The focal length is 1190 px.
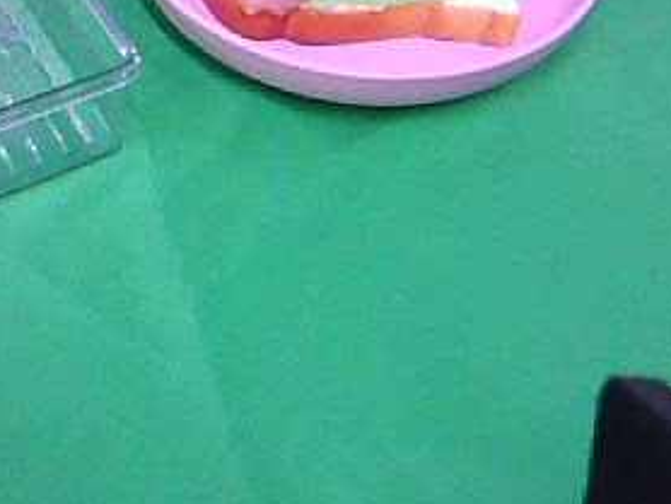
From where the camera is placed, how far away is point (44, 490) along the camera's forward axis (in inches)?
14.72

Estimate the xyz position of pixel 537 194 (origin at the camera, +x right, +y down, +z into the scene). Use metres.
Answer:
(0.077, -0.023, 0.471)

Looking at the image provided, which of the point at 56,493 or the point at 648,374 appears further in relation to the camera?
the point at 648,374

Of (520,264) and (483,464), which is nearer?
(483,464)

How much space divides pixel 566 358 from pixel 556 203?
69mm

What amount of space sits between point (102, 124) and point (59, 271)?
0.058 m

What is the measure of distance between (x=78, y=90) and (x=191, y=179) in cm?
6.3

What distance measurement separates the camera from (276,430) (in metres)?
0.397

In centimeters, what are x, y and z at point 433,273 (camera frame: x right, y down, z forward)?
(3.5, 0.8, 44.2)

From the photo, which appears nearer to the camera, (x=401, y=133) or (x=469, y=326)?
(x=469, y=326)

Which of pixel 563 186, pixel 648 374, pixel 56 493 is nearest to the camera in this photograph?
pixel 56 493

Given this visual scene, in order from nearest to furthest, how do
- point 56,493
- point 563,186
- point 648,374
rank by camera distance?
point 56,493 → point 648,374 → point 563,186

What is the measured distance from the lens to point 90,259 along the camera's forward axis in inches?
16.74

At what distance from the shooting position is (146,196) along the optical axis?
0.445 m

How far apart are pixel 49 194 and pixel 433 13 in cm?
17.6

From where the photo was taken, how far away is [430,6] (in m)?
0.493

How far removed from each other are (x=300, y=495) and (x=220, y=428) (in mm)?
34

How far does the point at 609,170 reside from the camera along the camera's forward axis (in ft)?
1.585

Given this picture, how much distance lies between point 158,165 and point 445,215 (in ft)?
0.366

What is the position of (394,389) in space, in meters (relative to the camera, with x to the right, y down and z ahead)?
(0.020, 0.046, 0.413)

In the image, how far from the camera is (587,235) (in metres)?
0.462

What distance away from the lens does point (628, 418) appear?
115 millimetres

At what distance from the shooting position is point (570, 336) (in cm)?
43.5
